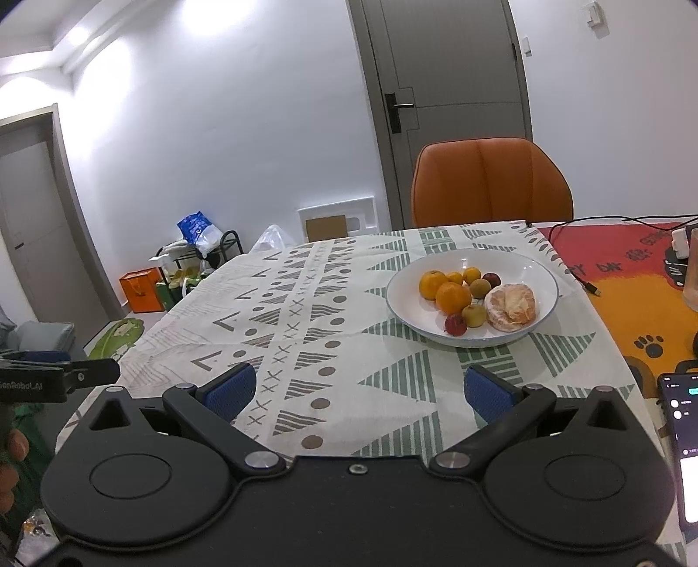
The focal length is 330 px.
(1) In standard image coordinates, is the x value of the orange near (454,298) less than half the image width?
Solution: No.
(2) If someone blew on the orange near (454,298) from the side facing away from the middle of the photo, which way would it drift in the image, left or right?
Solution: Left.
